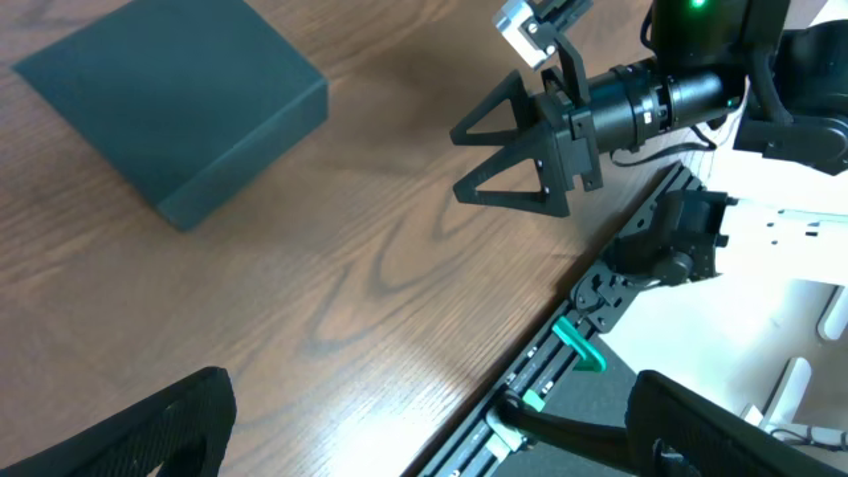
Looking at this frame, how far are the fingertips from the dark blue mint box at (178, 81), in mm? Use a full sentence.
From the fingertips, the distance to the dark blue mint box at (178, 81) comes to 425 millimetres.

